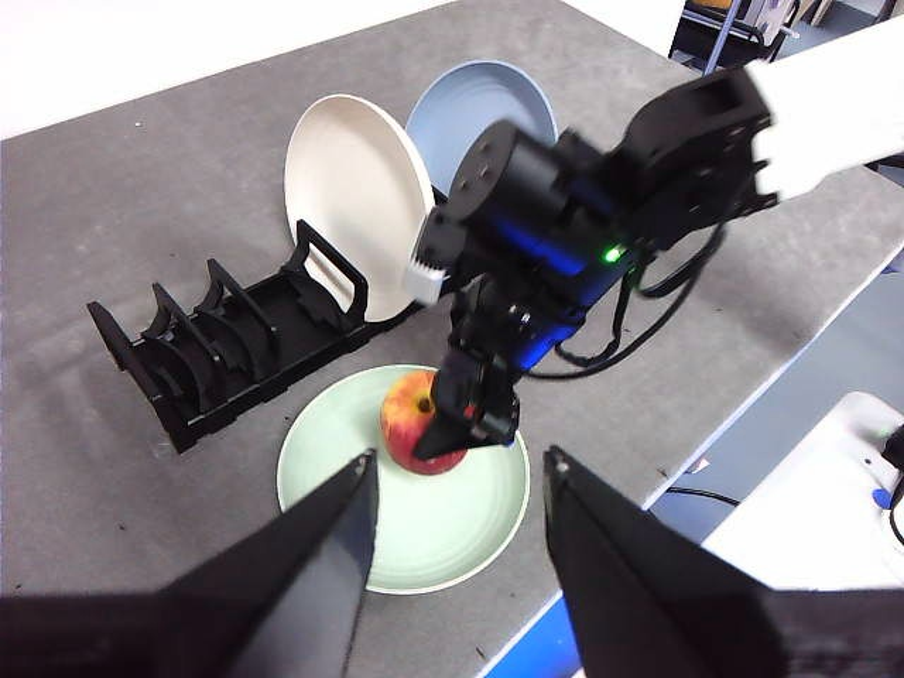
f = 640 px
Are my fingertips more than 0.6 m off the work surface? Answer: no
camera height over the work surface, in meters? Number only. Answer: 0.493
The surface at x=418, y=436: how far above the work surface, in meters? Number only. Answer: 0.074
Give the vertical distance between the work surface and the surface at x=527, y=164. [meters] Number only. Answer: 0.297
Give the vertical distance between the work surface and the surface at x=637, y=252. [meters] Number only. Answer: 0.251
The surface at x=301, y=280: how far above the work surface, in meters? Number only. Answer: 0.023
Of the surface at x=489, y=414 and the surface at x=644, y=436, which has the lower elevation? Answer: surface at x=644, y=436
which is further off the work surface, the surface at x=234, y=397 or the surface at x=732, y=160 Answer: surface at x=732, y=160
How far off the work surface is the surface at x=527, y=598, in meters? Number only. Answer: 0.000
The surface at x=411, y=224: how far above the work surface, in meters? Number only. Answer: 0.120
